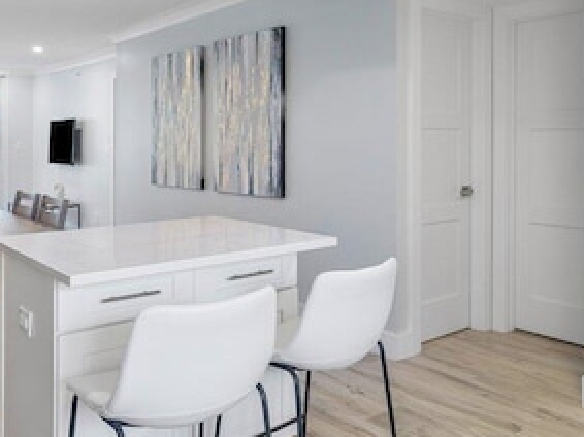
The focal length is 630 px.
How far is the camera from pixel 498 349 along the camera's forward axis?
4082mm

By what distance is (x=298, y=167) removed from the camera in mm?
4401

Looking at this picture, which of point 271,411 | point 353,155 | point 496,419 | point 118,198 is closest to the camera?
point 271,411

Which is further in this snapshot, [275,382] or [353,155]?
[353,155]

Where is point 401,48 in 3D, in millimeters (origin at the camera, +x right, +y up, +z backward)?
(666, 1036, -3709)

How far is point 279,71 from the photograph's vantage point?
4.42 meters

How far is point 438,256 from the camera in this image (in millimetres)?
4172

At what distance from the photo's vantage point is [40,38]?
6.94 m

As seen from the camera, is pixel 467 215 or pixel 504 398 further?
pixel 467 215

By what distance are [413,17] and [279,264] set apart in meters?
2.01

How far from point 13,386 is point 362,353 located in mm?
1276

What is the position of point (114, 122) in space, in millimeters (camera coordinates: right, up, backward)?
(-1981, 1095, -7070)

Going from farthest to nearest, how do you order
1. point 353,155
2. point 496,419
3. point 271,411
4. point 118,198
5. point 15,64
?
1. point 15,64
2. point 118,198
3. point 353,155
4. point 496,419
5. point 271,411

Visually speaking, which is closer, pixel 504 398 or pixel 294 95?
pixel 504 398

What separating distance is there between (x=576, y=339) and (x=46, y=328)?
10.9 ft

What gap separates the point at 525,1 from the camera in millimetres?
3991

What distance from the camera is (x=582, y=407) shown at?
3.19m

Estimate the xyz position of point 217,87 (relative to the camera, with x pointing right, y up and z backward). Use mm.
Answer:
(-597, 1074, -5058)

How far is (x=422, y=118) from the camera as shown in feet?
12.8

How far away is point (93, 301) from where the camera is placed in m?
2.09

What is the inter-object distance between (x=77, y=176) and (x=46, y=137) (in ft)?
5.15

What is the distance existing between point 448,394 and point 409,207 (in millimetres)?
1087

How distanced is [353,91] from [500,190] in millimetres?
1288
